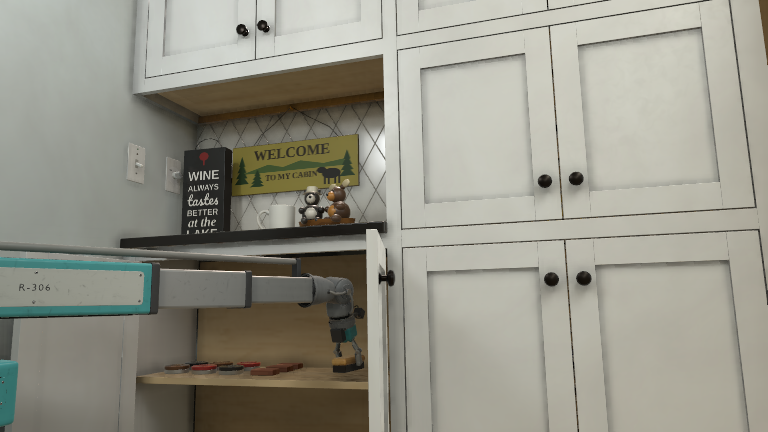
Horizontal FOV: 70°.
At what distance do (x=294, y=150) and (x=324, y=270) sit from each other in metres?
0.412

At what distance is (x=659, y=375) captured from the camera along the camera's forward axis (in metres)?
1.155

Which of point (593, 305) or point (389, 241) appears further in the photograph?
point (389, 241)

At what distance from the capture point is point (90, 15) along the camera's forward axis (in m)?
1.548

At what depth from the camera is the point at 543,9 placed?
1.334m

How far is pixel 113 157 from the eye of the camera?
5.231 ft

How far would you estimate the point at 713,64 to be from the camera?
3.946ft

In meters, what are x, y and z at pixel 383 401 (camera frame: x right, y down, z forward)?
(-0.001, 0.416, 1.243)

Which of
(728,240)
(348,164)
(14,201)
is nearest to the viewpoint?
(728,240)

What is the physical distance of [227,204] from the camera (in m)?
1.779

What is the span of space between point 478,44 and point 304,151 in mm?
702

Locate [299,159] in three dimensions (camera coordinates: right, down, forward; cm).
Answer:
(-27.8, -18.6, 182.3)

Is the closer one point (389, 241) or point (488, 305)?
point (488, 305)

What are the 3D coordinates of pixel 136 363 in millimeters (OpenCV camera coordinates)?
(-684, 408, 1533)

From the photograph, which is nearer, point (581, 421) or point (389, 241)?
point (581, 421)

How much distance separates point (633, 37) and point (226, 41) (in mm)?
1090

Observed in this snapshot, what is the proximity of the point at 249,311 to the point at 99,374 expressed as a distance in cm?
50.0

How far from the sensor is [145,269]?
1021 millimetres

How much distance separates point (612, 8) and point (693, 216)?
1.676ft

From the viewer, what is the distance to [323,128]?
71.89 inches

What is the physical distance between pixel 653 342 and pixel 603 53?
65.7 cm

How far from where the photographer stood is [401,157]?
1.389 m

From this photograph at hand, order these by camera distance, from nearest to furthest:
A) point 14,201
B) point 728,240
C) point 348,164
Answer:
point 728,240
point 14,201
point 348,164
